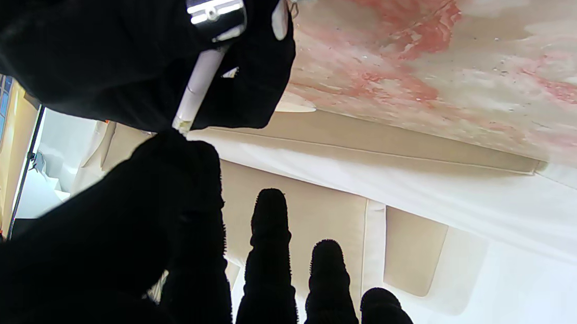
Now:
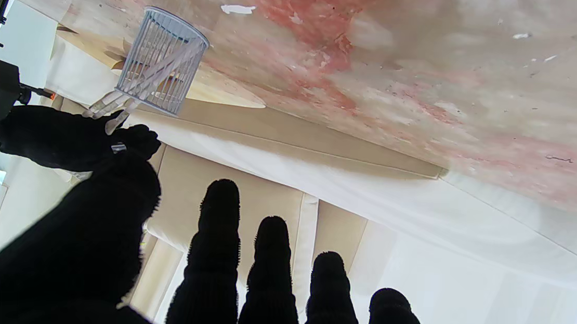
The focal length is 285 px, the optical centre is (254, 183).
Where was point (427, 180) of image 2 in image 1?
[521, 177]
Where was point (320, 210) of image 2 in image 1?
[389, 217]
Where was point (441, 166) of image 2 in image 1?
[538, 159]
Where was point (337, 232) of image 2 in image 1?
[410, 242]
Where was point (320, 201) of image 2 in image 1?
[388, 208]
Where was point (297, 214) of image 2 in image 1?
[361, 223]
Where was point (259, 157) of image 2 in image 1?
[313, 163]
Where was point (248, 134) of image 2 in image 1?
[299, 140]
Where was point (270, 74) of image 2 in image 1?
[331, 70]
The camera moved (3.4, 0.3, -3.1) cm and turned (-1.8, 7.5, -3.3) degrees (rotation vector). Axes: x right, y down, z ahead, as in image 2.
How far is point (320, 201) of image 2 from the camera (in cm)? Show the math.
In image 1: (388, 208)
Lens distortion: small
Corrected for the turn = (388, 208) rotated by (1.8, -7.5, 3.3) degrees = (343, 204)
Shift in x = 343 − 320 = 23 px
Pixels from centre = 343 − 254 = 89 px
Depth = (focal length × move right − pixels from centre × move ahead) ÷ shift = (285 × 3.4 − 89 × (-3.1)) ÷ 23 = (969 − (-275.9)) ÷ 23 = 1244.9 ÷ 23 = 54.1 cm
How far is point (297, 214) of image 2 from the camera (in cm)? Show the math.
In image 1: (361, 223)
Lens distortion: small
Corrected for the turn = (361, 223) rotated by (1.8, -7.5, 3.3) degrees = (318, 217)
Shift in x = 318 − 297 = 21 px
Pixels from centre = 318 − 254 = 64 px
Depth = (focal length × move right − pixels from centre × move ahead) ÷ shift = (285 × 3.4 − 64 × (-3.1)) ÷ 21 = (969 − (-198.4)) ÷ 21 = 1167.4 ÷ 21 = 55.6 cm
